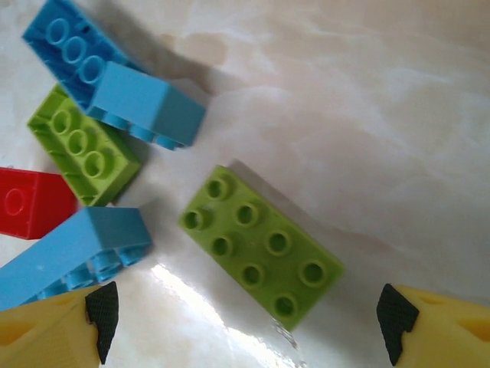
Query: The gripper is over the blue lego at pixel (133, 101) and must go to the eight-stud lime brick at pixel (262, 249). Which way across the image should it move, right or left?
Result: right
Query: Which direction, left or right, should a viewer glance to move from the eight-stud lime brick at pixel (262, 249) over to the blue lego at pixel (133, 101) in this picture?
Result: left
